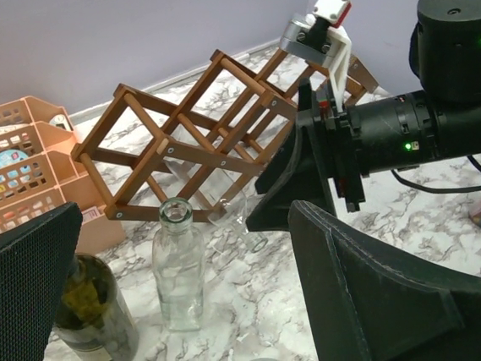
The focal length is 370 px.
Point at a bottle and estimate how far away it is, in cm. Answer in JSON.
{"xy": [177, 250], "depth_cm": 34.0}
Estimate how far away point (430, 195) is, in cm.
65.3
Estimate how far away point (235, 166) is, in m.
0.520
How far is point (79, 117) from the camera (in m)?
0.783
